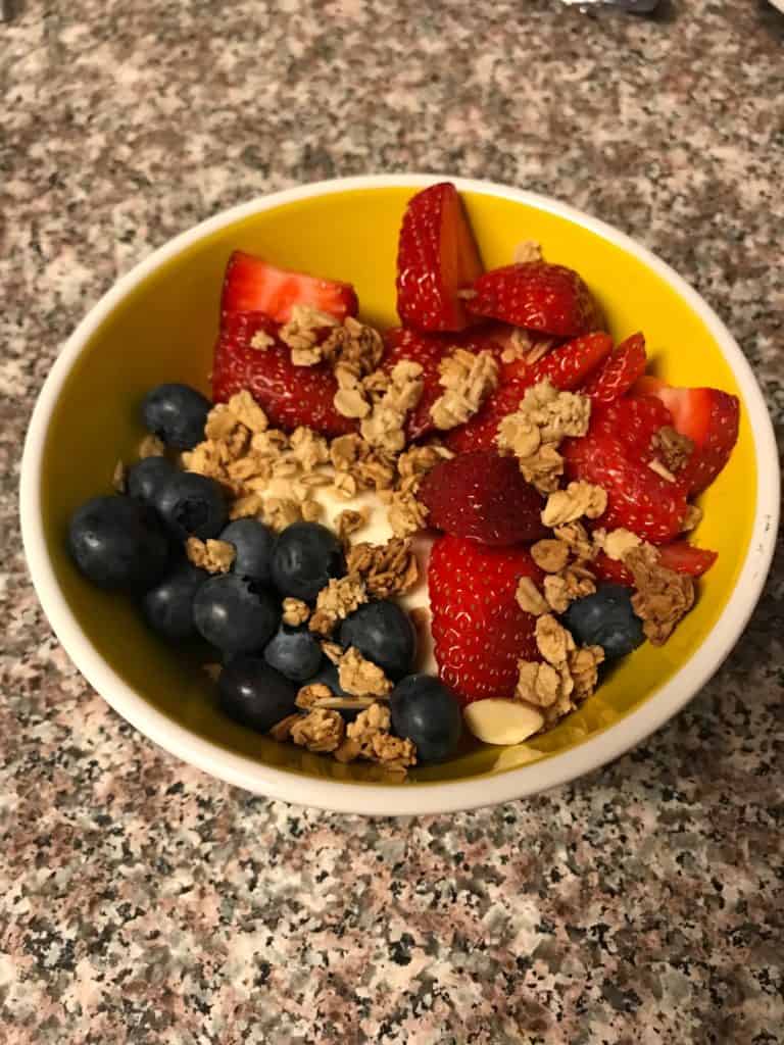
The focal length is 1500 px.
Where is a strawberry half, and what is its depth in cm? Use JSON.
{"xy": [480, 615], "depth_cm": 28.0}
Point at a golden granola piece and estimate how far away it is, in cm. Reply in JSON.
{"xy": [463, 387], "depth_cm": 30.6}
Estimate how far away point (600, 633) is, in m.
0.28
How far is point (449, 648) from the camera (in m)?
0.28
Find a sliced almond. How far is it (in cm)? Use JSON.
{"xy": [502, 720], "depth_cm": 27.6}
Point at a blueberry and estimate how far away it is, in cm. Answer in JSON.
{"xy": [118, 543], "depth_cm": 27.7}
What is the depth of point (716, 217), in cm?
36.3
